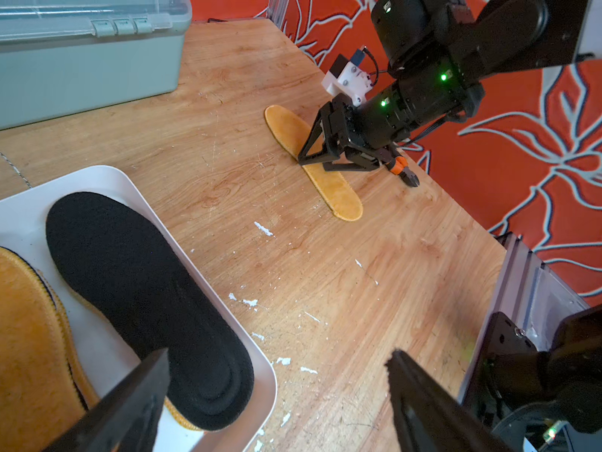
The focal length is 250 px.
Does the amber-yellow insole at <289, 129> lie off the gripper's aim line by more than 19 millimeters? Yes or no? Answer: yes
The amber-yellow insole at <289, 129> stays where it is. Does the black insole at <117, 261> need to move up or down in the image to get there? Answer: up
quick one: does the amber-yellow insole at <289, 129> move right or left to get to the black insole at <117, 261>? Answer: left
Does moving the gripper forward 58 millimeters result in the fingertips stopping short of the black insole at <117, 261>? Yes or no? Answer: yes
